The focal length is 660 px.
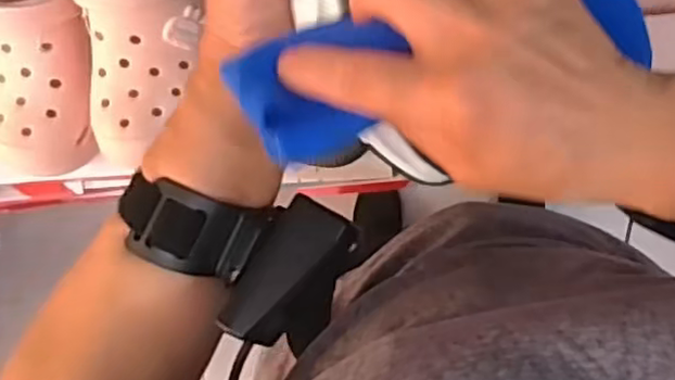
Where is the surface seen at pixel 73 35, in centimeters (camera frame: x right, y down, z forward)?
(-19.3, -12.2, 57.0)

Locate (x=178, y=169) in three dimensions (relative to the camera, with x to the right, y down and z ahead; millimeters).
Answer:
(-67, -11, 332)

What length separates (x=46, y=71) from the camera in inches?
23.01

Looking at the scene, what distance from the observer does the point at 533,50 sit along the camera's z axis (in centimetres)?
21.9

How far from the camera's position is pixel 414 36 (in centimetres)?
23.7

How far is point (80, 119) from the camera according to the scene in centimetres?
60.2

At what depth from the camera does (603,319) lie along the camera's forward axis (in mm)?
222

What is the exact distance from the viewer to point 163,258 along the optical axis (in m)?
0.329

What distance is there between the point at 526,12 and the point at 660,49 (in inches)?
15.28

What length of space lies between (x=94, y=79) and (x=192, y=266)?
11.55 inches

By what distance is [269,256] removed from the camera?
335mm

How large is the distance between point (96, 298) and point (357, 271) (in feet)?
0.573

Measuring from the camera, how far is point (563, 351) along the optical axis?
0.713ft

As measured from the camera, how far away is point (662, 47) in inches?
20.98

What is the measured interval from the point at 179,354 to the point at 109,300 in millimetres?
43

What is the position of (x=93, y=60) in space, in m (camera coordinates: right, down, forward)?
(-0.176, -0.102, 0.564)
